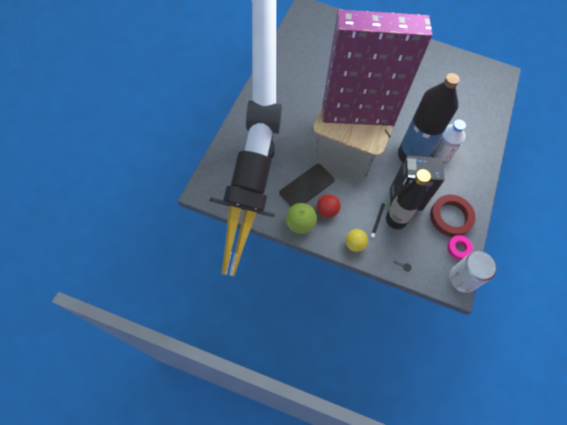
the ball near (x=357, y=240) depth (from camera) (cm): 106.8
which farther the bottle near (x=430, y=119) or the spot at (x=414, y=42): bottle near (x=430, y=119)
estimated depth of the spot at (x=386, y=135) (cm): 111.0
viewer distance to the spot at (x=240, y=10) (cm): 235.0
